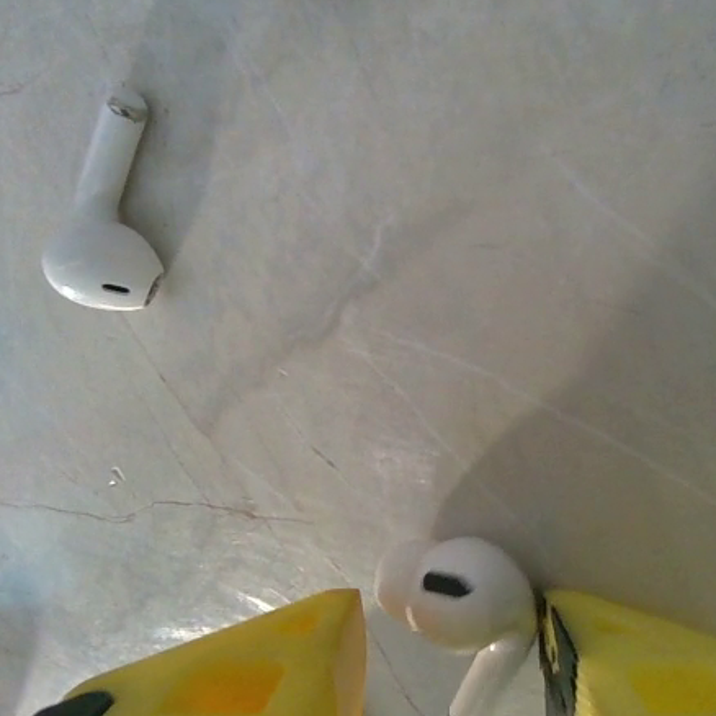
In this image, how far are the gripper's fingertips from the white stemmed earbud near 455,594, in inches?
0.3 in
